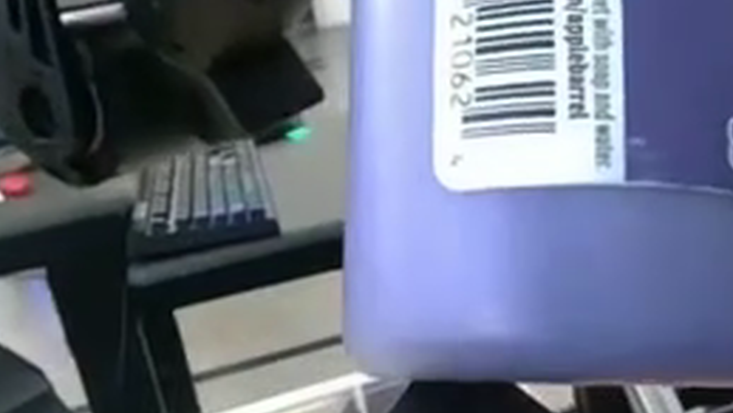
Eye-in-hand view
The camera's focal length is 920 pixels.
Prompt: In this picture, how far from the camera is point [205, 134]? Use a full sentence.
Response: Point [205, 134] is at a depth of 299 millimetres.

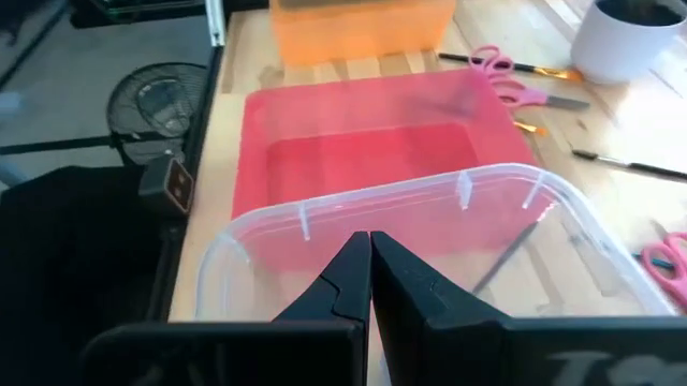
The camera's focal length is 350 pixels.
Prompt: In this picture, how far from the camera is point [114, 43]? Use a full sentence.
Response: Point [114, 43] is at a depth of 2225 millimetres.

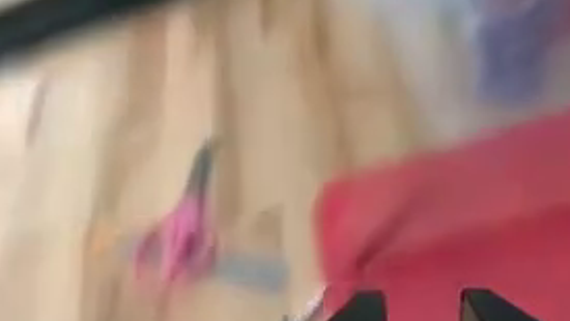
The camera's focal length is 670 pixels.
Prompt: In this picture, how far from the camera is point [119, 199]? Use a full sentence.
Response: Point [119, 199] is at a depth of 508 millimetres.

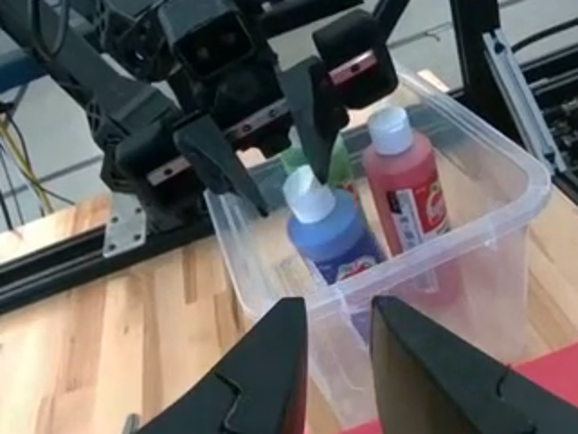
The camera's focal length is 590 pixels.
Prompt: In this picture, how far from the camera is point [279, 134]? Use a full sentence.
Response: Point [279, 134] is at a depth of 397 millimetres.

